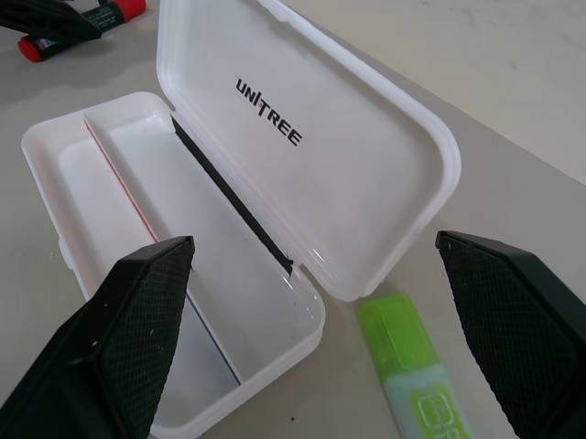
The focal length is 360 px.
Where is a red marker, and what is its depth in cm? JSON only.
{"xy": [108, 16], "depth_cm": 31.4}
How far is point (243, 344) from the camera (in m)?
0.165
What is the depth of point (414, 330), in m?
0.160
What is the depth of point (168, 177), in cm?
22.0
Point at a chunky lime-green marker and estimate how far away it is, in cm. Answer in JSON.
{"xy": [414, 377], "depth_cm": 14.9}
